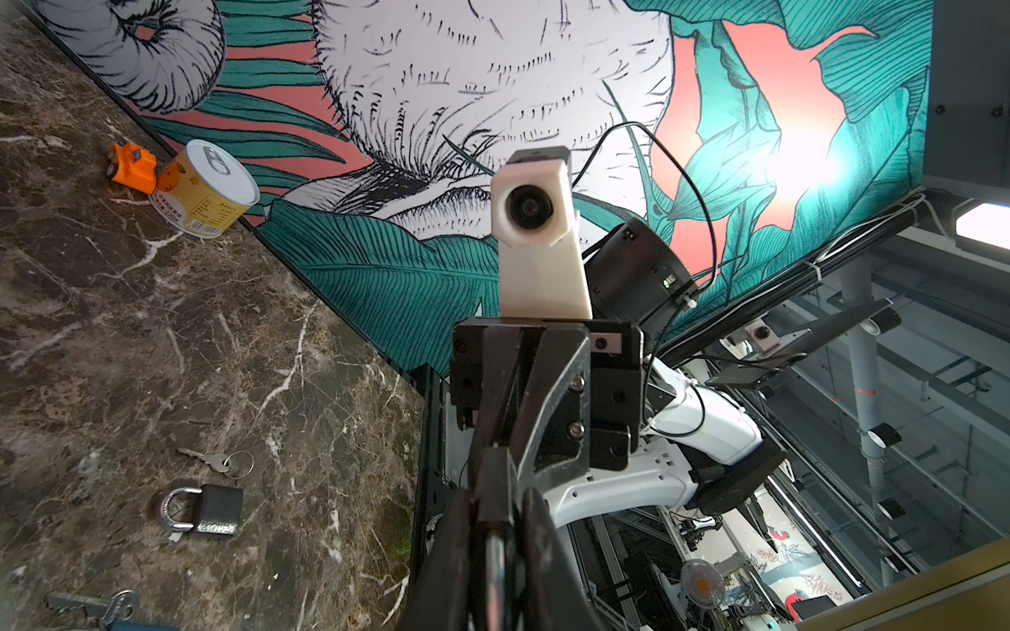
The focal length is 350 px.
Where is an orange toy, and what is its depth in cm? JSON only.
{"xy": [131, 169], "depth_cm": 33.4}
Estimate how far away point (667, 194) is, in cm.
58.9
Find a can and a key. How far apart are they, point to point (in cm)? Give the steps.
Can: pixel (205, 193), depth: about 35.8 cm
Key: pixel (219, 458), depth: about 28.9 cm
Offset in the image plane: about 23.2 cm
Depth offset = 35.8 - 28.9 = 6.9 cm
Distance = sqrt(offset in the image plane^2 + depth offset^2) = sqrt(23.2^2 + 6.9^2) = 24.2 cm
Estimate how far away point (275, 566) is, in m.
0.28
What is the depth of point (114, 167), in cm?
33.3
